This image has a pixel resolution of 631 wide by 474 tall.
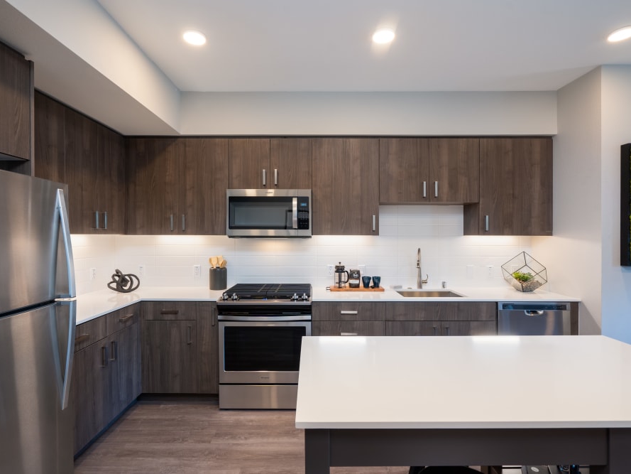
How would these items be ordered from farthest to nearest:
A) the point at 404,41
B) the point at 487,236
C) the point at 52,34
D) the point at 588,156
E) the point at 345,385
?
the point at 487,236 > the point at 588,156 > the point at 404,41 > the point at 52,34 > the point at 345,385

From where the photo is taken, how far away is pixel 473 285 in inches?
139

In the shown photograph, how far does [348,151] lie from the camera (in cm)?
322

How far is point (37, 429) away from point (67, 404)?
0.60 ft

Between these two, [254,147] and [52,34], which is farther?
[254,147]

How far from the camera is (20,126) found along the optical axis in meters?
1.68

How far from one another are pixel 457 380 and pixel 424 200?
221 cm

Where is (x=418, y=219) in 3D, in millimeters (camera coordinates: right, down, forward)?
(1023, -171, 3530)

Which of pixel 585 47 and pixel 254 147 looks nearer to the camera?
pixel 585 47

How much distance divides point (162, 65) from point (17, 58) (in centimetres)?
108

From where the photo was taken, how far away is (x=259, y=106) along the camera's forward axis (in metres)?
3.18

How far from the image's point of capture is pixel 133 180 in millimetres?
3251

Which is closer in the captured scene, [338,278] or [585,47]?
[585,47]

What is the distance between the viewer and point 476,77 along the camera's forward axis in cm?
289

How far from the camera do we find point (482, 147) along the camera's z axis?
322cm

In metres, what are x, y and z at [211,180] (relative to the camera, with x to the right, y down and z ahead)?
(-0.94, -0.52, 3.23)

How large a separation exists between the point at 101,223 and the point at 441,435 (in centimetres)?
286

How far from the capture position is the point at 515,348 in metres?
1.59

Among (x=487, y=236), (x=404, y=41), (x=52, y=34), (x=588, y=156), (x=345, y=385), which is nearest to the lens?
(x=345, y=385)

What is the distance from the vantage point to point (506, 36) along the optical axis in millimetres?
2282

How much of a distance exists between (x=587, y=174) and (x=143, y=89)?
3374mm

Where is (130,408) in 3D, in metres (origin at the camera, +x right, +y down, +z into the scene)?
(-1.51, 1.39, 2.90)

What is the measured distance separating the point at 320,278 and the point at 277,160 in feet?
3.96
